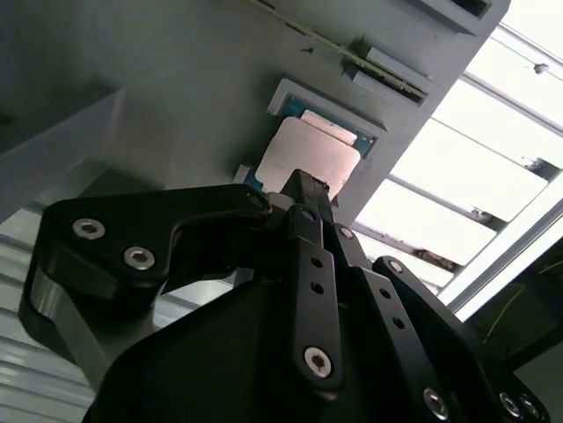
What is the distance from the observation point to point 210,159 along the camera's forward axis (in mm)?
191

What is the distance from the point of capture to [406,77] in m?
0.143

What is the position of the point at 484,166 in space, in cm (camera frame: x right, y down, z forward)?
(11.4, -2.4, 19.3)

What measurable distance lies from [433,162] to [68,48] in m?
0.195

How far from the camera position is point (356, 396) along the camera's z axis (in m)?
0.069

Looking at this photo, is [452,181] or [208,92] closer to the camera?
[208,92]

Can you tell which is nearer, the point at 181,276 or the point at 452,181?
the point at 181,276

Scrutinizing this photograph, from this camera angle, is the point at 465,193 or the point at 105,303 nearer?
the point at 105,303

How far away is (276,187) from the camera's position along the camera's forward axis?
0.596ft

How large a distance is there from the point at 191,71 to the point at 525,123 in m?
0.173

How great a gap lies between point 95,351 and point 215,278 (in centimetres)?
5.1

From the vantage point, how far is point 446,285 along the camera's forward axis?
0.243 metres

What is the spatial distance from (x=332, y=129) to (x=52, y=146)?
0.385 feet

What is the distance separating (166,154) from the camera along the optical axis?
0.190 meters

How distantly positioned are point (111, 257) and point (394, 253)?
0.193 metres

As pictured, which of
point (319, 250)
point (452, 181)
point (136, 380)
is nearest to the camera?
point (136, 380)

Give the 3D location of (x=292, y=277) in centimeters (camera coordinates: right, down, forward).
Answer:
(0.3, 1.6, 8.4)

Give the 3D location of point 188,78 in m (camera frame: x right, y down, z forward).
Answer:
(-0.045, -0.063, 0.169)

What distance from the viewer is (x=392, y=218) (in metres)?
0.214

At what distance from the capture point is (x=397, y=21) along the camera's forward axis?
0.152m

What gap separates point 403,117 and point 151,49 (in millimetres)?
126

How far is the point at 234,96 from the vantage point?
0.566ft

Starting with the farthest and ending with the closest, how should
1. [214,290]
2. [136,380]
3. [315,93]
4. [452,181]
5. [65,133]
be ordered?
[214,290]
[452,181]
[315,93]
[65,133]
[136,380]
